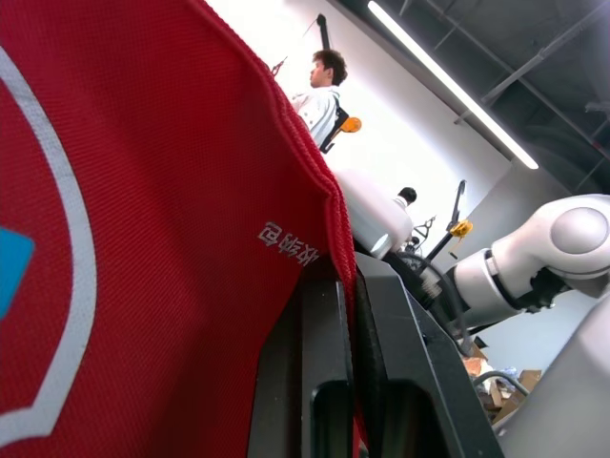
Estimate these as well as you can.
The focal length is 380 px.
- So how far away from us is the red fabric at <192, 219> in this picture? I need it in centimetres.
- 10.0 centimetres
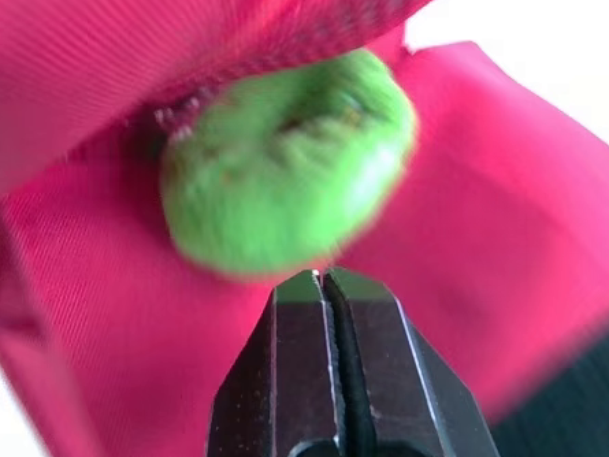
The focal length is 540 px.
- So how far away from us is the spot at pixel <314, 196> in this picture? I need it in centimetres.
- 11.0 centimetres
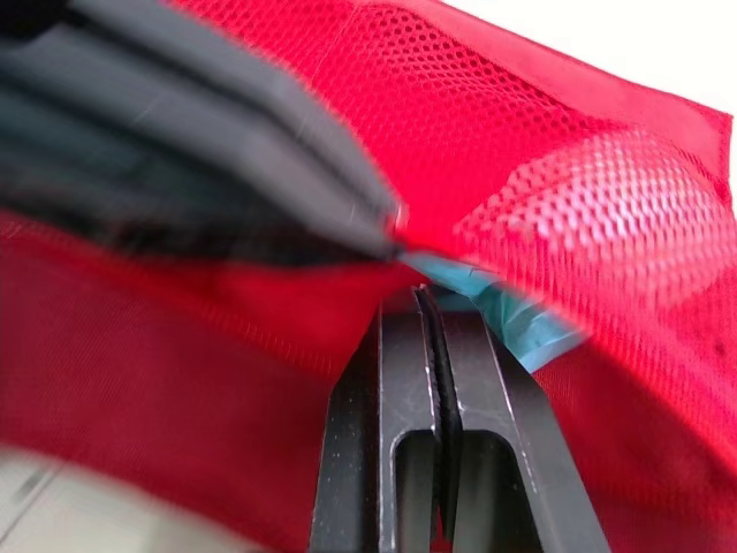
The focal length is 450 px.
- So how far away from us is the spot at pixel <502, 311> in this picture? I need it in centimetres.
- 7.9 centimetres
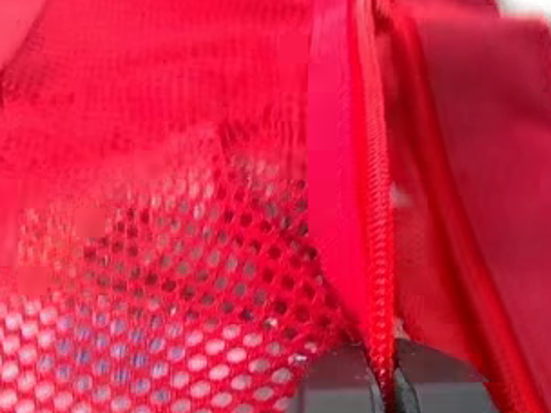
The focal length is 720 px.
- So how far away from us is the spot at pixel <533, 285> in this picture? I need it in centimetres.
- 12.1 centimetres
